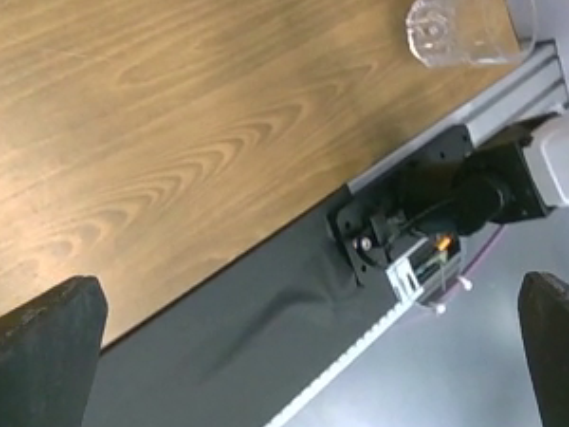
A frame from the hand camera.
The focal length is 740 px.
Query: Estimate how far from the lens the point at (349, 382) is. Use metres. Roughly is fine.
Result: About 0.61 m.
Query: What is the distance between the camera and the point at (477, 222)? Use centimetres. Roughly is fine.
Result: The camera is 58 cm from the point at (477, 222).
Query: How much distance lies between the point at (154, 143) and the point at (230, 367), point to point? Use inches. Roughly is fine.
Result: approx 7 in
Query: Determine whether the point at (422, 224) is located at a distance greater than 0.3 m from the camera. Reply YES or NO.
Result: YES.
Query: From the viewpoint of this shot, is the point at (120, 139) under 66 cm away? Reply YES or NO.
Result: YES.
